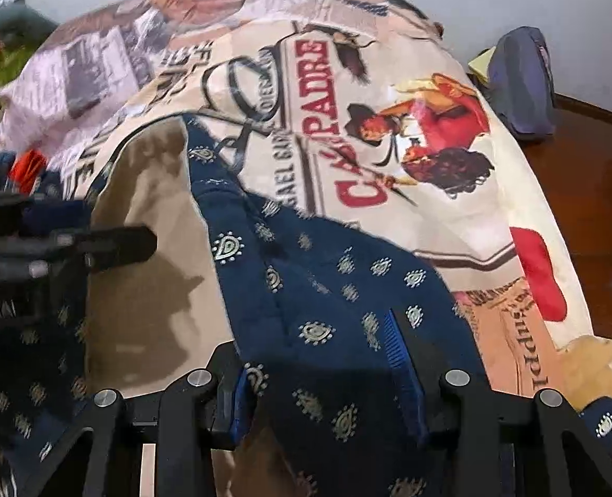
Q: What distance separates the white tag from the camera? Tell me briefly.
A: There isn't a white tag in this view.
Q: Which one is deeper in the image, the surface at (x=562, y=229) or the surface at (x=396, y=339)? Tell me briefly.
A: It's the surface at (x=562, y=229).
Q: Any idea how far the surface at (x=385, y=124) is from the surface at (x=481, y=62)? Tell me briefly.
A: Close to 105.9 cm.
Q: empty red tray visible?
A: no
